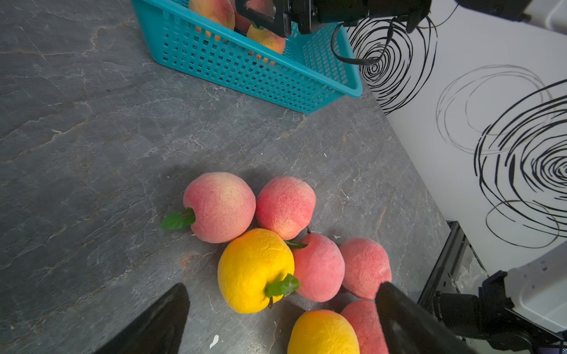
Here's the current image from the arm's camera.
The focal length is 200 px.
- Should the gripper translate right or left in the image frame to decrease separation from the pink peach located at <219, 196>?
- left
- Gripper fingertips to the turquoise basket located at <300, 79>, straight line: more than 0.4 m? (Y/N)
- N
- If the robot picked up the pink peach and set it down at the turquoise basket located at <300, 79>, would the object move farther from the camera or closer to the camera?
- farther
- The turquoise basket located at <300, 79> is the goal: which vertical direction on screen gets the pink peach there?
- up
